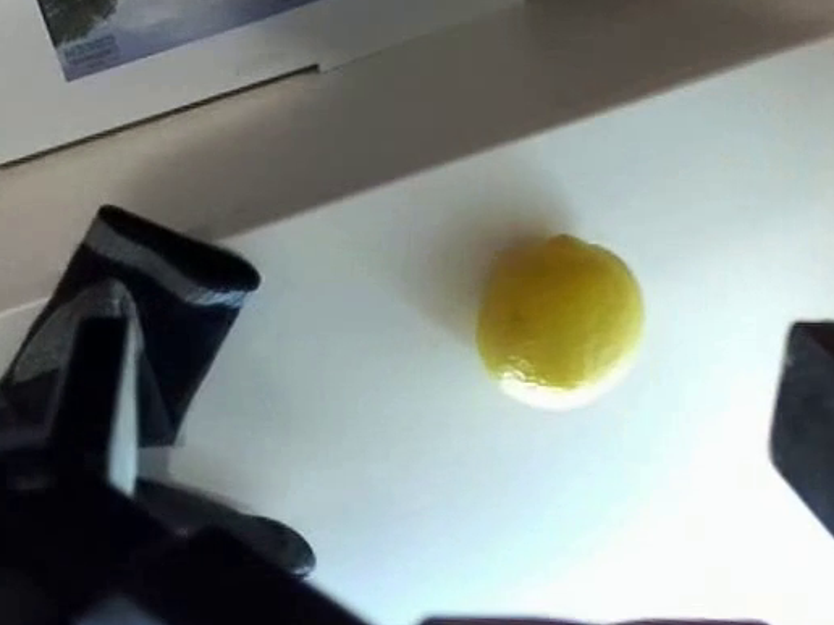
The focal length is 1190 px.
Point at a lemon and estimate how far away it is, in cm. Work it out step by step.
Location: (561, 318)
Edges: (547, 408), (572, 235)
Size in the image = √((572 − 547)² + (408 − 235)²) = 175 px
True size ≈ 7.2 cm
Depth = focal length × true size ÷ size in the image = 1190 × 7.2 ÷ 175 = 49.0 cm
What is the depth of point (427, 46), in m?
0.635
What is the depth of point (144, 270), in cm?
46.9
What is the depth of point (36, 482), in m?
0.113
